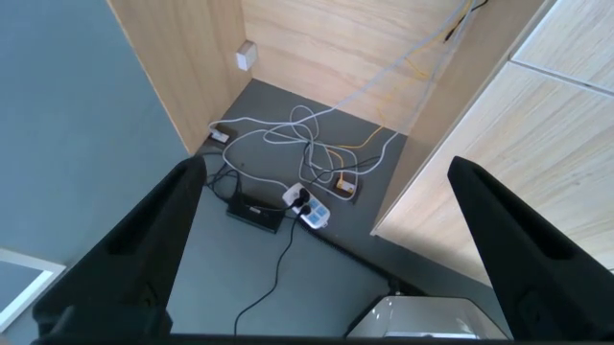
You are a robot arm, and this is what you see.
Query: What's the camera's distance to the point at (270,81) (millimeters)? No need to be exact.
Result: 1295
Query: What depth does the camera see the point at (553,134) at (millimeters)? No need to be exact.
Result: 482
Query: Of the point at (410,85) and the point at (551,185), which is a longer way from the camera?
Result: point at (410,85)
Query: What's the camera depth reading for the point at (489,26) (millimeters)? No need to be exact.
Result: 588
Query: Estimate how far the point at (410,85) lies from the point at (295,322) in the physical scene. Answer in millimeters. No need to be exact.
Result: 816
